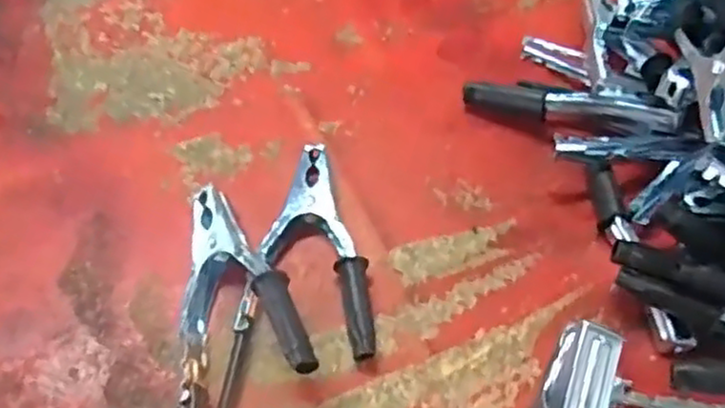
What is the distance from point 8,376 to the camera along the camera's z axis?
1.378ft

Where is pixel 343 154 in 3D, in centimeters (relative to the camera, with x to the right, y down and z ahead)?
(-1.3, -3.5, 51.2)

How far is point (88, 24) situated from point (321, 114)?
0.665 feet

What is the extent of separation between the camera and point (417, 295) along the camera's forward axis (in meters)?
0.457

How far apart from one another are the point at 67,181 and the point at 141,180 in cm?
5.1

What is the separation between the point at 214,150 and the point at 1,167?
0.145 metres

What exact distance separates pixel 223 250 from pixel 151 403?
9.8cm

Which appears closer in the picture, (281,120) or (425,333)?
(425,333)

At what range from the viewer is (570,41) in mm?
588

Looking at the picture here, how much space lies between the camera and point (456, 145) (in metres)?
0.523

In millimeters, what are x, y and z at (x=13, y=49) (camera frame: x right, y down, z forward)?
(-267, -119, 550)

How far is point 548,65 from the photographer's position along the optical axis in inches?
22.40

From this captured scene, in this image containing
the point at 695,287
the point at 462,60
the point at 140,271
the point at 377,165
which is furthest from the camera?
the point at 462,60

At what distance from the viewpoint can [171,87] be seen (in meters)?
0.537

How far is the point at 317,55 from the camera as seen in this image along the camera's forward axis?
561mm

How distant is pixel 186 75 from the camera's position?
0.542 m

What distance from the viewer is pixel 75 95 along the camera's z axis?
53.1 centimetres

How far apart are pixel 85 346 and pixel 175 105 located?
188 mm

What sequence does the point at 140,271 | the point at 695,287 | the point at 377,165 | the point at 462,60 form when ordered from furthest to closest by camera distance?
the point at 462,60 → the point at 377,165 → the point at 140,271 → the point at 695,287

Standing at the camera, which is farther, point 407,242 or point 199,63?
point 199,63

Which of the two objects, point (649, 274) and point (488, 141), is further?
point (488, 141)

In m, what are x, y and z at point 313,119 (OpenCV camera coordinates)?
(-0.036, -0.062, 0.529)

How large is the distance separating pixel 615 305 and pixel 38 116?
1.379 ft
